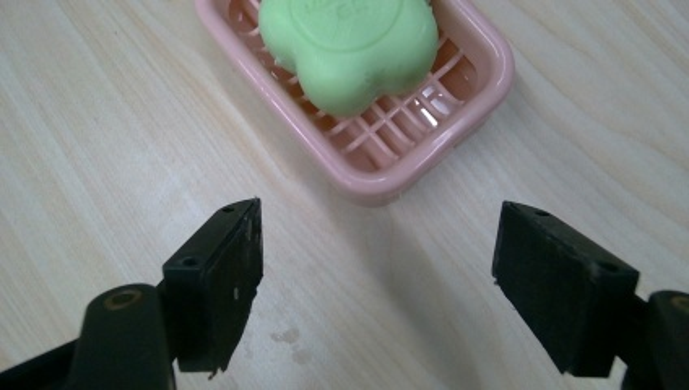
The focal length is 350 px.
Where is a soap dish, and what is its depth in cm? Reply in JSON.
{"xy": [374, 150], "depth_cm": 15.0}
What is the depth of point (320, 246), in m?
0.161
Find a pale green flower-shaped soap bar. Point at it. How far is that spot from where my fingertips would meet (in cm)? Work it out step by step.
Where the fingertips would meet: at (371, 215), depth ≈ 11.2 cm
Pale green flower-shaped soap bar: at (355, 44), depth ≈ 11.5 cm
Forward = object depth - fingertip depth = 11.5 - 11.2 = 0.3 cm
Right of the fingertips ≈ -0.5 cm
Down from the fingertips ≈ -5.6 cm
Straight-line distance = √(forward² + right² + down²) = √(0.3² + (-0.5)² + (-5.6)²) = 5.6 cm
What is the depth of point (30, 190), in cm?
17.5
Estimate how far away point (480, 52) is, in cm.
13.8
